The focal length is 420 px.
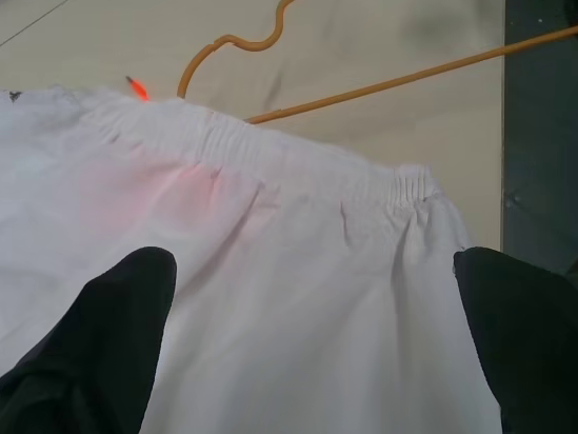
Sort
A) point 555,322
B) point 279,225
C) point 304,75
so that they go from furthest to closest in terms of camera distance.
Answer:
1. point 304,75
2. point 279,225
3. point 555,322

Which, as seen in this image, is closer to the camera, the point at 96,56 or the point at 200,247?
the point at 200,247

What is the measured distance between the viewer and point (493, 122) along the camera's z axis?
0.245 meters

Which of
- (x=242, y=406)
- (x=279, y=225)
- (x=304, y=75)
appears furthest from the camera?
(x=304, y=75)

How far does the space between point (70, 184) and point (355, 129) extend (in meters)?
0.155

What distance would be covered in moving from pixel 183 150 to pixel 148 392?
154 mm

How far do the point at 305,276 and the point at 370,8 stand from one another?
10.30 inches

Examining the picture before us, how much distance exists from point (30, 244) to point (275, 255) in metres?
0.112

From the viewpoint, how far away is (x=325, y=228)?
0.182m

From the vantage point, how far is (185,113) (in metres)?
0.228

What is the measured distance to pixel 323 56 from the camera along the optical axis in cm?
29.2

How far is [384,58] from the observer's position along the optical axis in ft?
0.946

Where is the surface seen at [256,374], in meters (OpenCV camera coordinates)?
(-0.012, 0.057, 0.148)

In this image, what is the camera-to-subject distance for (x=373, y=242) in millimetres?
177

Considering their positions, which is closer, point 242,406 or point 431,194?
point 242,406

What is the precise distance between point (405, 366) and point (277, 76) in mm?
201

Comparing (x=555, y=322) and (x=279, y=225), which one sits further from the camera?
(x=279, y=225)

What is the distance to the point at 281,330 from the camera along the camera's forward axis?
0.156 metres

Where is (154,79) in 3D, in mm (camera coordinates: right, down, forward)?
(-90, -92, 276)

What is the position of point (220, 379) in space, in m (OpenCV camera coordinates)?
(-0.025, 0.060, 0.148)

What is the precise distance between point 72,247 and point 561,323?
18.3cm

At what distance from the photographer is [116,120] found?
0.227 metres

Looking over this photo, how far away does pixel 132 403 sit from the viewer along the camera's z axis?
0.231 feet
